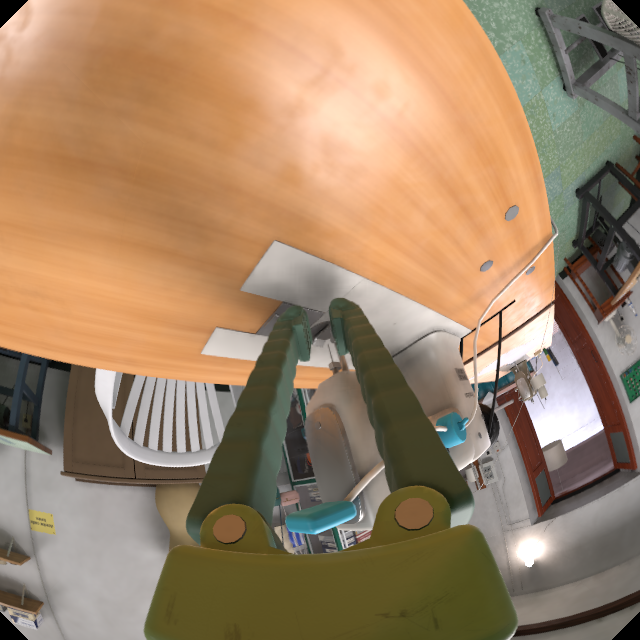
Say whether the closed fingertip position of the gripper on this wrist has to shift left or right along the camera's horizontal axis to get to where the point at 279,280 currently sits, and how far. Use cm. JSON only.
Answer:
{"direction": "left", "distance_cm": 3.4}

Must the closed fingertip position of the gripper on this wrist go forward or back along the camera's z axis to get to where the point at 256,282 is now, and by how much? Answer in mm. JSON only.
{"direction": "back", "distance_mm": 23}

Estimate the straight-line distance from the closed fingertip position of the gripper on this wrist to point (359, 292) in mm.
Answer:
57

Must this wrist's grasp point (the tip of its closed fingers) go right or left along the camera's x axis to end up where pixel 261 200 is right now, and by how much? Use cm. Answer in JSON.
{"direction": "left", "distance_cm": 3.8}

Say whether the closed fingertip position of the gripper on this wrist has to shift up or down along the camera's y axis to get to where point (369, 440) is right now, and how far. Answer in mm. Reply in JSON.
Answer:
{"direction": "down", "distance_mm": 97}

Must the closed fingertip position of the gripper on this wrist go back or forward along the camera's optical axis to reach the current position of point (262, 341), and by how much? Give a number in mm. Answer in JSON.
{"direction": "forward", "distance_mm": 59}

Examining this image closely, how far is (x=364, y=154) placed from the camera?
13.9cm

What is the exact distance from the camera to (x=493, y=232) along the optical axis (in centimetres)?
22.6

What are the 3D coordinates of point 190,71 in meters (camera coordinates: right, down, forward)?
(-0.062, -0.119, 0.073)

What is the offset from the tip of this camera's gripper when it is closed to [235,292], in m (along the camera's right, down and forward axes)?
(-0.073, -0.028, -0.017)

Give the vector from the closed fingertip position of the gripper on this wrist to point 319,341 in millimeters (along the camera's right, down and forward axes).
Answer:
(-1, 21, 74)

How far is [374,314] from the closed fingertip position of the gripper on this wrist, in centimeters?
9.5

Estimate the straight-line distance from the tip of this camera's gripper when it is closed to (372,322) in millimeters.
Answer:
107

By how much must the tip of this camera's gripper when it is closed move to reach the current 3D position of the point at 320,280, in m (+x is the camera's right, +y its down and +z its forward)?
(0.000, -0.040, -0.004)

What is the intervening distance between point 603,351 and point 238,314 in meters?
3.518

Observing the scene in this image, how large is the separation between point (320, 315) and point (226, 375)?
0.575ft

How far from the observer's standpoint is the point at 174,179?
12.1 centimetres

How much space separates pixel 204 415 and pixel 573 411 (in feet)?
29.588

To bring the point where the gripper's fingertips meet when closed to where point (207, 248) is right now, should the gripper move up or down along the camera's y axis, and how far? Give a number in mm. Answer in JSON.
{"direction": "up", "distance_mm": 56}

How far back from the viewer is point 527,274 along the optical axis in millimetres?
323
